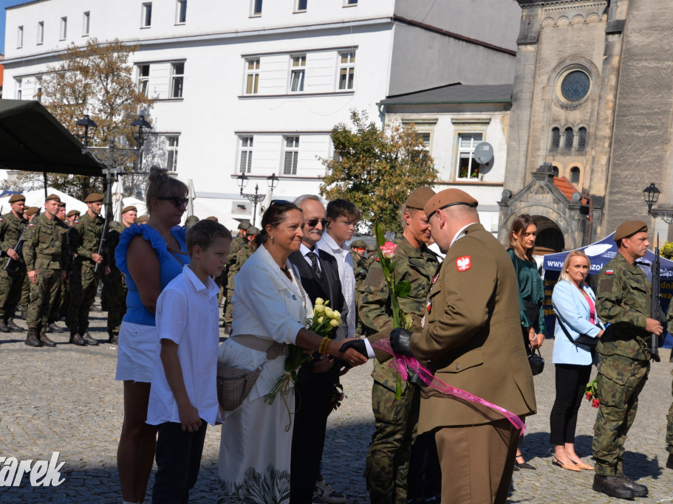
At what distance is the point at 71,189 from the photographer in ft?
132

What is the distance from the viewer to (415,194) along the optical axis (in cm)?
558

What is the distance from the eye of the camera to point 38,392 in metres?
8.15

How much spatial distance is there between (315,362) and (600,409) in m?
3.06

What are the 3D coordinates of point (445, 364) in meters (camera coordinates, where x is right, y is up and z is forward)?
(0.56, -0.58, 3.99)

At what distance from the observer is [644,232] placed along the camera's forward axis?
681cm

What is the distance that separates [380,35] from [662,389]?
24733 mm

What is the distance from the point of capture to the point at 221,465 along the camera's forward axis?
4451 mm

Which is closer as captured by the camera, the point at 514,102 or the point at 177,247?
the point at 177,247

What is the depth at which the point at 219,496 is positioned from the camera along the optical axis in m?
4.41

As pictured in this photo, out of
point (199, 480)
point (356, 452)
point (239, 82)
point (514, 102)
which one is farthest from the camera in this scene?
point (239, 82)

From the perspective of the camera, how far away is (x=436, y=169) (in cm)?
3241

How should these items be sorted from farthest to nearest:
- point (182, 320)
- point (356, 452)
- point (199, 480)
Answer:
1. point (356, 452)
2. point (199, 480)
3. point (182, 320)

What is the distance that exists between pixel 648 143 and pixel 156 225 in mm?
27513

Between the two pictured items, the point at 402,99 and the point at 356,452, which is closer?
the point at 356,452

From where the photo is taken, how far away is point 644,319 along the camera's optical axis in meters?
6.52

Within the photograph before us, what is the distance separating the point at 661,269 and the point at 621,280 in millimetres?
12578

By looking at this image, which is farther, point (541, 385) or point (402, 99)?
point (402, 99)

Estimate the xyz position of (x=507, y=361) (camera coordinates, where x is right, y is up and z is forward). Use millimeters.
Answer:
(856, -552, 3889)

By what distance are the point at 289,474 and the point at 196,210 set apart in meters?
23.5

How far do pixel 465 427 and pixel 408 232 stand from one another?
6.38 ft

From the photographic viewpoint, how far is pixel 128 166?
4021 cm

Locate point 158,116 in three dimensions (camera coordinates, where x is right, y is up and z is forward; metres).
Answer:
(-9.86, 7.49, 42.60)
